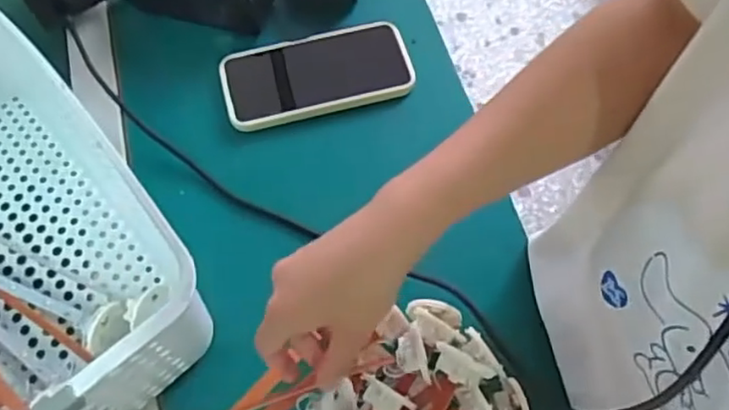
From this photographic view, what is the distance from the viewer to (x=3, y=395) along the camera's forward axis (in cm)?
43.5

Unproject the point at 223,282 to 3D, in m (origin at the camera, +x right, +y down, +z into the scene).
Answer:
(-0.111, 0.061, 0.499)

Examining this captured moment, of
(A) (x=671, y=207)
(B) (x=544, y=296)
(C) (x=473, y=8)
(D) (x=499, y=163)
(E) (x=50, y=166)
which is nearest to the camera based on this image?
(A) (x=671, y=207)

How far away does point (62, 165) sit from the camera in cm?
53.3

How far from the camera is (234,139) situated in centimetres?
54.9

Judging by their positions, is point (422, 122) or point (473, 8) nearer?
point (422, 122)

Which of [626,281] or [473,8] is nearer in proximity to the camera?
[626,281]

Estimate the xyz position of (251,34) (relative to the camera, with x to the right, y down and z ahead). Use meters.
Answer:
(-0.105, -0.159, 0.588)

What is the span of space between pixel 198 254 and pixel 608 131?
0.32 metres

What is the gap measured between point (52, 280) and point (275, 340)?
0.731 feet

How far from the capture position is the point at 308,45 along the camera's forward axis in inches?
22.84

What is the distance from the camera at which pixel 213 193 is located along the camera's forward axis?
0.53m

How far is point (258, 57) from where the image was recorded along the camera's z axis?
1.882 feet

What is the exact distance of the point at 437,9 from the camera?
157.3cm

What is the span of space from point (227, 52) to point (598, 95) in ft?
1.17

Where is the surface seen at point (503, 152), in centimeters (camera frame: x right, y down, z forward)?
(7.2, -2.7, 33.4)

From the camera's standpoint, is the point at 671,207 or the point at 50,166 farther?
the point at 50,166

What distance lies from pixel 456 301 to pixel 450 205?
126mm

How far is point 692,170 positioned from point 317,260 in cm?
18.9

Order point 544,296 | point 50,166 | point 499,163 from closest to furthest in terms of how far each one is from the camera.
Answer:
point 499,163 < point 544,296 < point 50,166

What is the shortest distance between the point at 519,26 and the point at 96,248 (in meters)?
1.29

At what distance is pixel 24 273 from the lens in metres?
0.49

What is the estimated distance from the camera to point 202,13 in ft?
1.91
